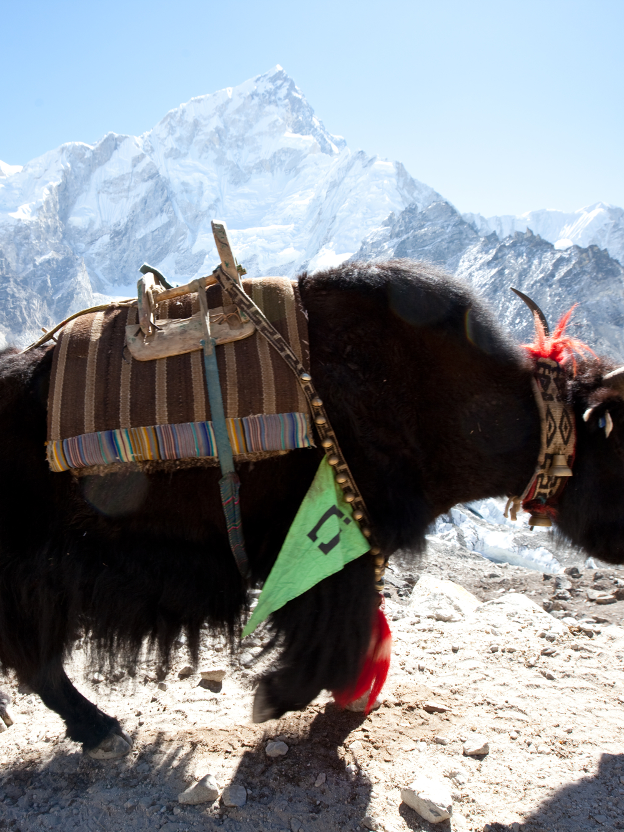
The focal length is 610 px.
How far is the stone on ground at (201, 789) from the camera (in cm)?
172.7
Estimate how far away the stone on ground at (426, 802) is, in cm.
165.5
